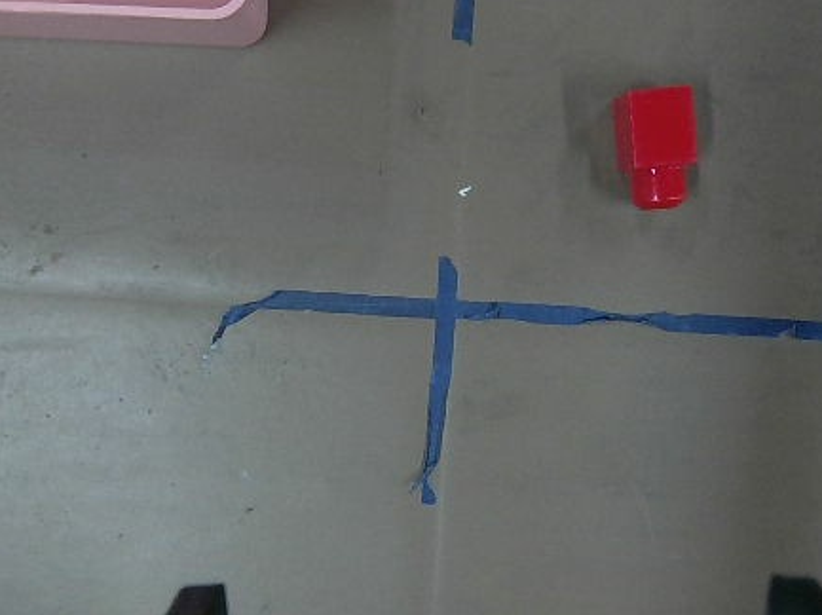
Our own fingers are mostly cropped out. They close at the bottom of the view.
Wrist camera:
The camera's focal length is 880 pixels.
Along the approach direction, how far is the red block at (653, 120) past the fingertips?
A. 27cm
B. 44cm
A.
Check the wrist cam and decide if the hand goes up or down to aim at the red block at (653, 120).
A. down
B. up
B.
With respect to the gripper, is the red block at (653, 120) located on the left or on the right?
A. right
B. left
A.
